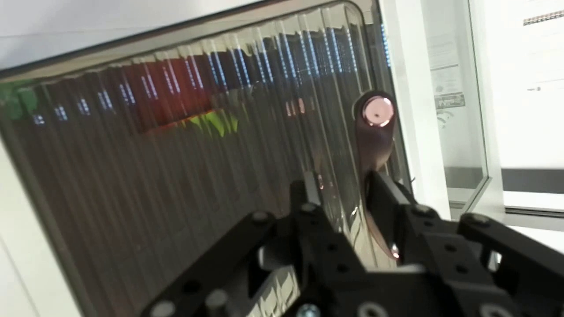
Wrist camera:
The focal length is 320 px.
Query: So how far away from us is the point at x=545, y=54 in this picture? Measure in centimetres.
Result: 262.4
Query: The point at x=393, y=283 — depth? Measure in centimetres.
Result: 9.1
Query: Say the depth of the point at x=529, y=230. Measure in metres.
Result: 1.635
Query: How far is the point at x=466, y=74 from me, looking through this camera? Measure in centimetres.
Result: 145.2
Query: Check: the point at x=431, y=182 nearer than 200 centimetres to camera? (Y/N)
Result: Y
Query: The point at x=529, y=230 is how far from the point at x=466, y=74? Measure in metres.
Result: 0.874
